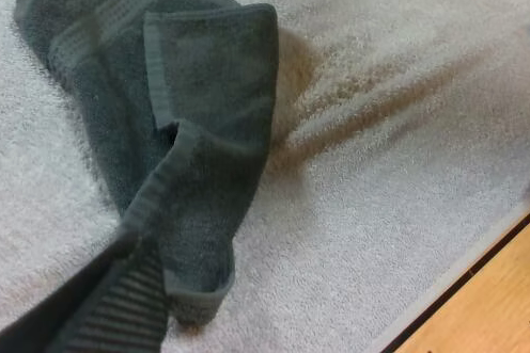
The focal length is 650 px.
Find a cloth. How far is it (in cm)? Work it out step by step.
Position in the image: (167, 65)
Edges: (96, 158), (276, 66)
Apparent span = sqrt((276 - 96)**2 + (158 - 66)**2) = 202 px
Physical span ~ 14.8 cm
Distance = focal length * physical span / apparent span = 650 * 14.8 / 202 = 47.6 cm
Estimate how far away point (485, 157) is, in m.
0.52
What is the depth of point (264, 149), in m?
0.45
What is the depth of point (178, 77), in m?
0.46
